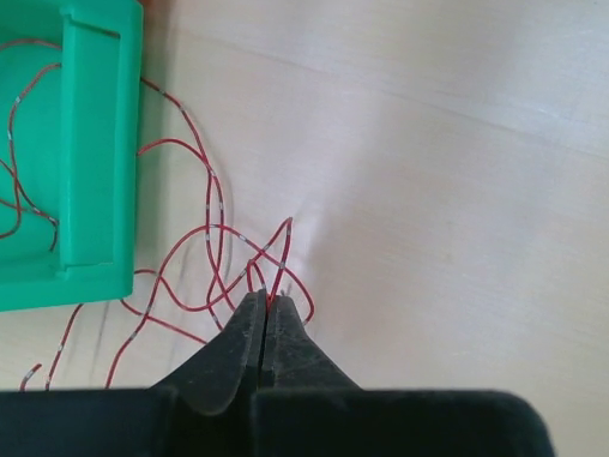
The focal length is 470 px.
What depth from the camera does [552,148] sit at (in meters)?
0.192

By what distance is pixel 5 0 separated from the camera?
0.547 feet

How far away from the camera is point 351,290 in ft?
0.681

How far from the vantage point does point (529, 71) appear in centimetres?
19.1

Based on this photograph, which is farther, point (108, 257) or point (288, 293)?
point (288, 293)

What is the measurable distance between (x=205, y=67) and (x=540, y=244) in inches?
6.36

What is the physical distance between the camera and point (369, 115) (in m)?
0.201

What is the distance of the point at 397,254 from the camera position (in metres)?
0.204

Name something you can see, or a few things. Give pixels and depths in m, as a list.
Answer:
- tan table [477,138]: 0.196 m

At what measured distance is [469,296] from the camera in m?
0.201

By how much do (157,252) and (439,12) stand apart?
0.160 m

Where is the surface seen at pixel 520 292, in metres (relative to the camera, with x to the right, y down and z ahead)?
(0.090, 0.027, 0.197)

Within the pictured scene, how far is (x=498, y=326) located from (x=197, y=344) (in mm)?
136

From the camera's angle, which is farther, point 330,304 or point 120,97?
point 330,304

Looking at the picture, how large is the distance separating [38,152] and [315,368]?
7.77 inches

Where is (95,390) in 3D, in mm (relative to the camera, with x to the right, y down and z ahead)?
(-15, 12, 33)

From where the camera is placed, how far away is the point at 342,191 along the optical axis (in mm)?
205
